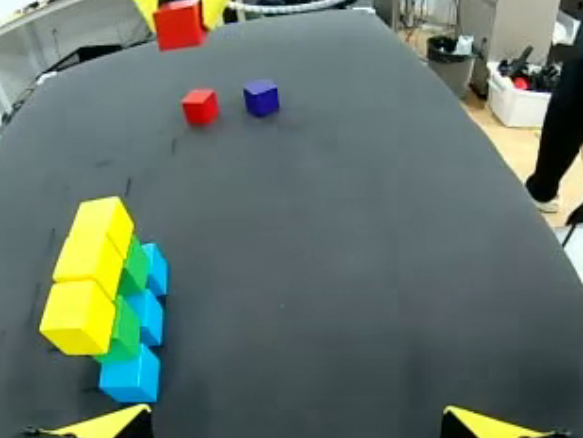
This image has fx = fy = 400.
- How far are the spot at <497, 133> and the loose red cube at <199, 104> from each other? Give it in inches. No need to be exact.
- 64 in
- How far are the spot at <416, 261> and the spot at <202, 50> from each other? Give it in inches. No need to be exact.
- 21 in
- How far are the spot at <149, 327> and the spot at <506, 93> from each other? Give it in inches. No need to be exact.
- 73 in
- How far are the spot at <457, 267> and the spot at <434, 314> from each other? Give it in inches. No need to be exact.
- 2 in
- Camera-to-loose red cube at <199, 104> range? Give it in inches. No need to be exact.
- 17 in
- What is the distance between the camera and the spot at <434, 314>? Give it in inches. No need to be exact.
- 10 in
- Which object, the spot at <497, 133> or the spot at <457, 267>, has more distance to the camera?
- the spot at <497, 133>
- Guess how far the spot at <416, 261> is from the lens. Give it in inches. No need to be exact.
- 11 in
